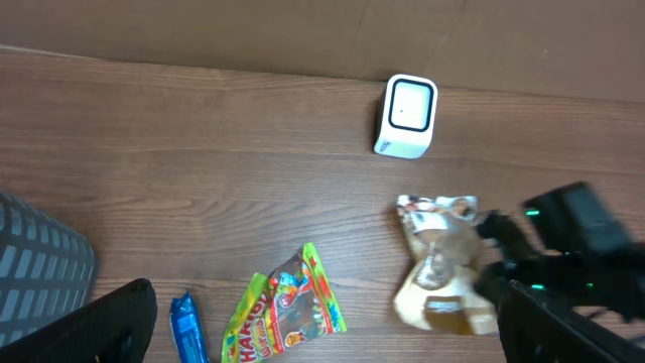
**What's the depth to the spot at pixel (498, 264)? Reply in plain English.**
Around 42.0 cm.

**Measure how far the spot at pixel (124, 35) and the spot at pixel (203, 18) are from each other. Reply in plain English.**
Close to 15.0 cm.

**depth of the spot at pixel (282, 228)
Reply in plain English.**
Around 53.0 cm.

**distance the spot at pixel (282, 228) and the spot at pixel (409, 56)
Reply in plain English.**
Somewhere around 38.2 cm.

**Range to the spot at pixel (203, 18)? Reply in plain English.**
It's roughly 51.6 cm from the lens.

